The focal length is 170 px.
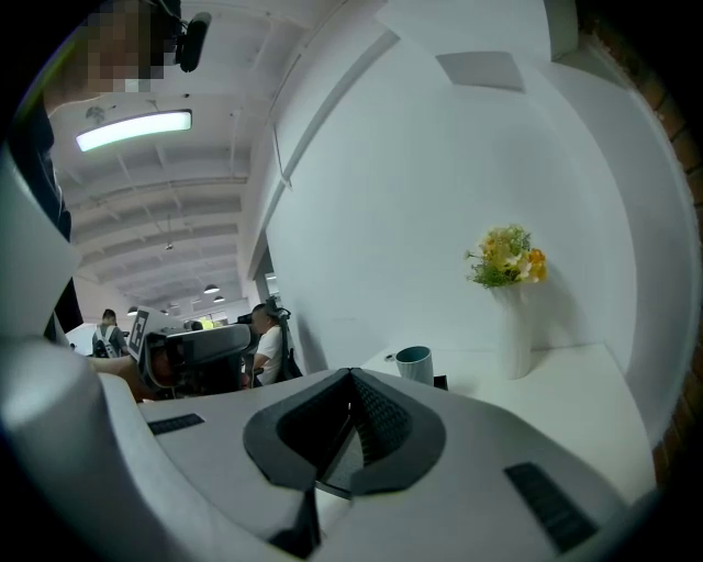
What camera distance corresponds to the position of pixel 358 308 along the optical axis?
0.878 metres

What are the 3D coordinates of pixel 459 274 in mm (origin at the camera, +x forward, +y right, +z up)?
(463, 332, 25)

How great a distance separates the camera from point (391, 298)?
694 mm

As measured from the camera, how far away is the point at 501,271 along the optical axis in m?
0.274

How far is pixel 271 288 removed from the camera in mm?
4631

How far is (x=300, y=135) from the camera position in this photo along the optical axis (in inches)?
34.36

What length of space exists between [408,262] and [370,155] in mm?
489

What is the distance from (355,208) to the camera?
0.742 m

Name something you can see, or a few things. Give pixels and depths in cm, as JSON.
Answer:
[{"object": "cup", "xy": [413, 363], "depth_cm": 30.9}]

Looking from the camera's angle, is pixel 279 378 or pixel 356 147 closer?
pixel 356 147

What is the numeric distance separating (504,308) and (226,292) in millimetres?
6211

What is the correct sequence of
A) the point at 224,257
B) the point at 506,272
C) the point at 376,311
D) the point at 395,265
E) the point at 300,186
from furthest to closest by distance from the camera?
1. the point at 224,257
2. the point at 300,186
3. the point at 376,311
4. the point at 395,265
5. the point at 506,272

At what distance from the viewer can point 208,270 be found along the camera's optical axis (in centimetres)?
412.9

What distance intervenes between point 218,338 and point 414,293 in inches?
23.64

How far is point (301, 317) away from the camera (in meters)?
1.561

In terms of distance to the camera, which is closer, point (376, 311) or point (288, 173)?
point (376, 311)

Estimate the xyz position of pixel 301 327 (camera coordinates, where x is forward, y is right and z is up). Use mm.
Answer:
(1634, -524, -461)

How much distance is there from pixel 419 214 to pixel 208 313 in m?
6.199
